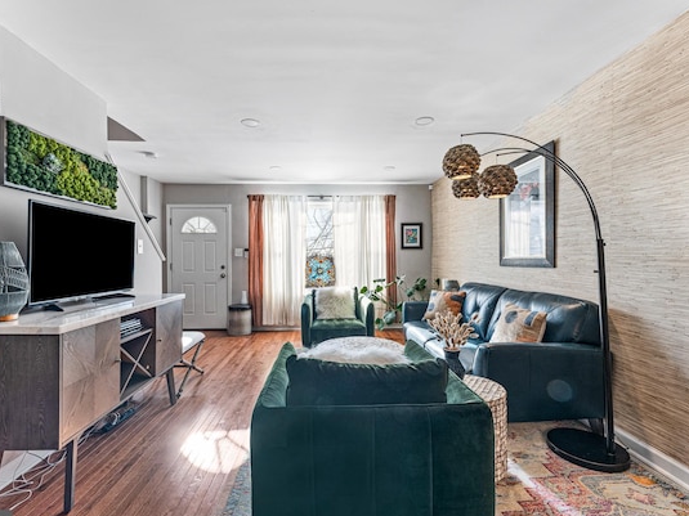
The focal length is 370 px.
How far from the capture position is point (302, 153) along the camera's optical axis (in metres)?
4.40

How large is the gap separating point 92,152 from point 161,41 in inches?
44.2

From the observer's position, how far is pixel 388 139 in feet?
12.9

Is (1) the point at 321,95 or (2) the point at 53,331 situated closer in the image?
(2) the point at 53,331

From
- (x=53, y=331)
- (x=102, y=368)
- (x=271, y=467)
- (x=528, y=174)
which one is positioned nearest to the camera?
(x=271, y=467)

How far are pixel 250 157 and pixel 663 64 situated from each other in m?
3.78

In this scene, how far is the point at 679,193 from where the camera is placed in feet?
6.53

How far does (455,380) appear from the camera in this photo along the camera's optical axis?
5.57 feet

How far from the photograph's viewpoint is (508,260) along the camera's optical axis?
3740 mm

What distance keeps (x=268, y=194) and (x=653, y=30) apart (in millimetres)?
4870

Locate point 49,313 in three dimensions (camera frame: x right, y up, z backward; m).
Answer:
(-1.57, -0.30, -1.95)

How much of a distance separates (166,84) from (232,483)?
2.62 meters

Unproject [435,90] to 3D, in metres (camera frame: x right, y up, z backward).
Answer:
(0.67, 1.24, -2.82)

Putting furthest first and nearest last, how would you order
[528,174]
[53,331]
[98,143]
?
[528,174] → [98,143] → [53,331]

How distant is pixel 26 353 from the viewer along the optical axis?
162 centimetres

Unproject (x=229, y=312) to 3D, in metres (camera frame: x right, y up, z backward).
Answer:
(-1.76, -0.83, -5.68)

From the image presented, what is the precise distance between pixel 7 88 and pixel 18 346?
1.43 meters

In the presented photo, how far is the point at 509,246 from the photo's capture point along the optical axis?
3.75 metres

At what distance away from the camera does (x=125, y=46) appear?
7.17ft

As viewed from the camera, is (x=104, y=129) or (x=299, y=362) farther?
(x=104, y=129)

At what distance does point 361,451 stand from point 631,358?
6.35 feet

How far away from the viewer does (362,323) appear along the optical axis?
14.6ft

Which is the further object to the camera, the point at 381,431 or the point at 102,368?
the point at 102,368
